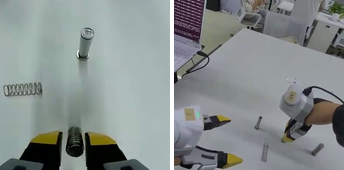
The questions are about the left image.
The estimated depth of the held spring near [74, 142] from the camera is 104 mm.
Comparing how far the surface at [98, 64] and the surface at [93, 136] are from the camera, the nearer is the surface at [93, 136].
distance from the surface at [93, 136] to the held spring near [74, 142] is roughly 19 mm
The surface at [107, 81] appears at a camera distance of 159 mm.
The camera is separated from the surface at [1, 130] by 136 mm.
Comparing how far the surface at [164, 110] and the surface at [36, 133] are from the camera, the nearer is the surface at [36, 133].
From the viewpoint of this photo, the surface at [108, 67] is 161 mm away.
